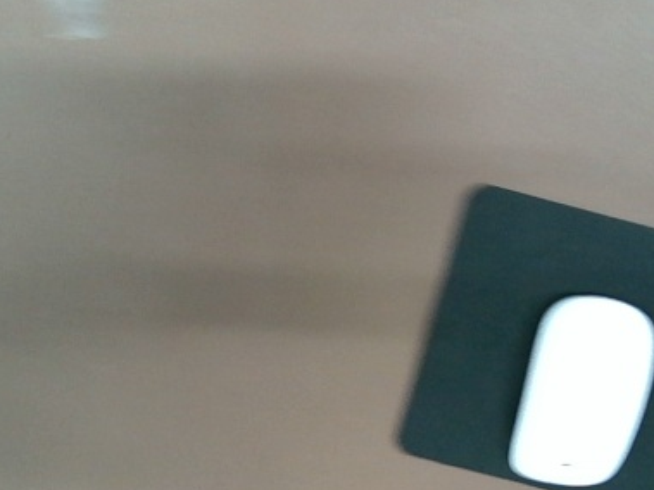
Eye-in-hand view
Planning a pinch grasp on the mouse at pixel (584, 389): how wide is it?
My estimate is 65 millimeters.
